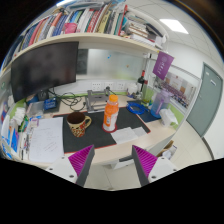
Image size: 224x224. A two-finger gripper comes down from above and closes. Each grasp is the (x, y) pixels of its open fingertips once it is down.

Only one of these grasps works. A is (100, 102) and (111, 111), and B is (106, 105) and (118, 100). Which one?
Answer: B

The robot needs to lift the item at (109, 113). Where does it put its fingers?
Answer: [[104, 102], [121, 103]]

